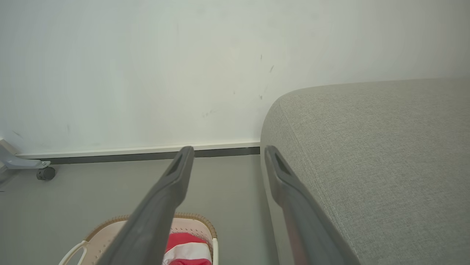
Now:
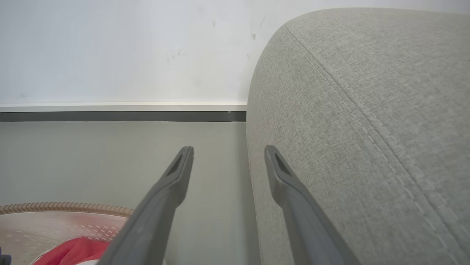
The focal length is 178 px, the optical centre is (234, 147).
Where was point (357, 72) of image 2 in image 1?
[303, 138]
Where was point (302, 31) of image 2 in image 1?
[284, 110]
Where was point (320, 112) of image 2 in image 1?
[290, 156]
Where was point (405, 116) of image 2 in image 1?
[315, 159]
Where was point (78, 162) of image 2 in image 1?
[142, 190]
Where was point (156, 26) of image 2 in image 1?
[197, 98]
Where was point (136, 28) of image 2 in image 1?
[183, 100]
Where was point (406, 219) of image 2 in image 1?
[310, 193]
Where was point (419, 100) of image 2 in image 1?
[321, 152]
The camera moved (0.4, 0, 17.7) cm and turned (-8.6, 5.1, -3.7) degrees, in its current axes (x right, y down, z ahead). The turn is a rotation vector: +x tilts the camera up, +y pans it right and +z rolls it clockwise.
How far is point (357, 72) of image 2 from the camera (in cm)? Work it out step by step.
Match in image 1: (303, 138)
Lens distortion: small
With the camera's turn undone = (303, 138) rotated by (8.6, -5.1, 3.7) degrees = (288, 115)
Disparity in x = 288 − 357 = -69 px
Pixels from centre = 288 − 234 = 54 px
Depth = (focal length × move right − pixels from centre × move ahead) / disparity = (178 × 0.4 − 54 × 17.7) / (-69) = (71.2 − 955.8) / (-69) = -884.6 / (-69) = 12.8 cm
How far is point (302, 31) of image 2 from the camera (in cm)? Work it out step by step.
Match in image 1: (284, 110)
Lens distortion: small
With the camera's turn undone = (284, 110) rotated by (8.6, -5.1, 3.7) degrees = (272, 85)
Disparity in y = 85 − 31 = 54 px
Pixels from centre = 85 − 147 = -62 px
Depth = (focal length × move down − pixels from centre × move ahead) / disparity = (178 × 0 − (-62) × 17.7) / 54 = (0 − (-1097.4)) / 54 = 1097.4 / 54 = 20.3 cm
